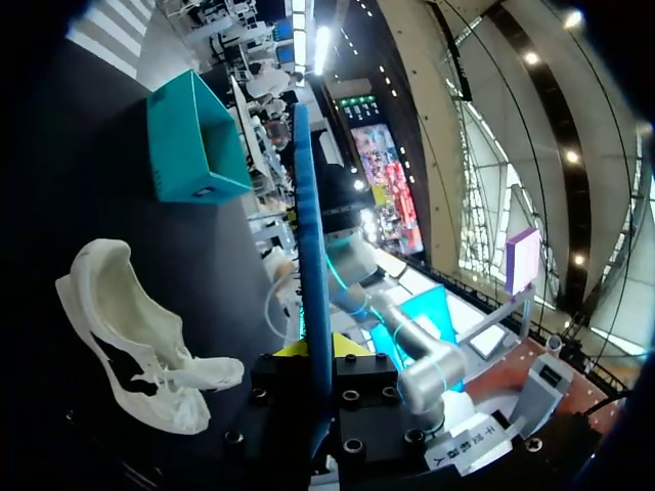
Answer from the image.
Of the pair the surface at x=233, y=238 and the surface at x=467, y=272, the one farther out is the surface at x=467, y=272.
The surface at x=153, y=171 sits 0.33 m from the camera.
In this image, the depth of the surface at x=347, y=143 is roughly 6.11 m.
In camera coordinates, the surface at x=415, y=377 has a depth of 0.42 m.
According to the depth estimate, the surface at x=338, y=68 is 5.11 m from the camera.
